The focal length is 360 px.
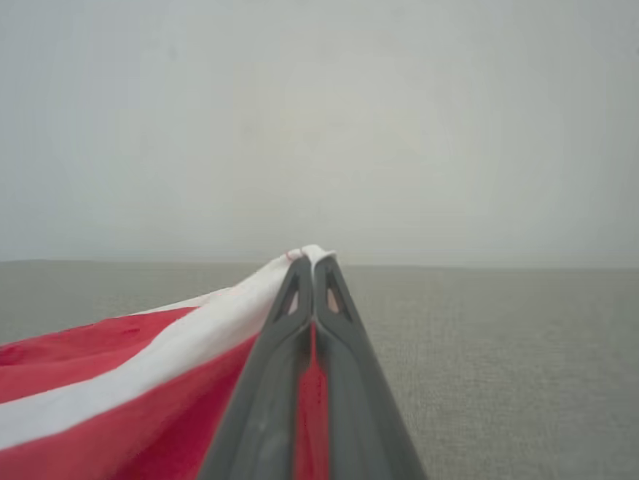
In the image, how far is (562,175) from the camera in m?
0.46

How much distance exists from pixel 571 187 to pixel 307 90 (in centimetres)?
37.5

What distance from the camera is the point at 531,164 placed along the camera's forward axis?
46.2cm

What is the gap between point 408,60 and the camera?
451 mm

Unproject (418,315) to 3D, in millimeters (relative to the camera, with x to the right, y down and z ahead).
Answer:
(87, 66, 307)

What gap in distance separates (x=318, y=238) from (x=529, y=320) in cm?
34.0

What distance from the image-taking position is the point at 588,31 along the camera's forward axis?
1.289 ft

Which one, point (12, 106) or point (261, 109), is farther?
point (12, 106)

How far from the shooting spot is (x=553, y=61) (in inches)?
16.30

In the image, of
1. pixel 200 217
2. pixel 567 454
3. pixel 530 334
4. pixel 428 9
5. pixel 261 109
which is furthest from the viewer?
pixel 200 217

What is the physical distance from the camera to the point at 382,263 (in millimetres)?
561

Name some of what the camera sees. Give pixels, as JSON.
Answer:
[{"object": "garment", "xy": [78, 384]}]

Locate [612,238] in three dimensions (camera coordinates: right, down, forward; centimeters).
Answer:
(40.4, -0.3, 47.0)

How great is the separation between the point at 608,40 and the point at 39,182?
88.7 cm

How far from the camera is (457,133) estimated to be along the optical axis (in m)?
0.47

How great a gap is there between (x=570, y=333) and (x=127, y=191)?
0.65m

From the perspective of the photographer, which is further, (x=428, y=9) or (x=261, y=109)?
(x=261, y=109)

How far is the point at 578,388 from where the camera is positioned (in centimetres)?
21.8
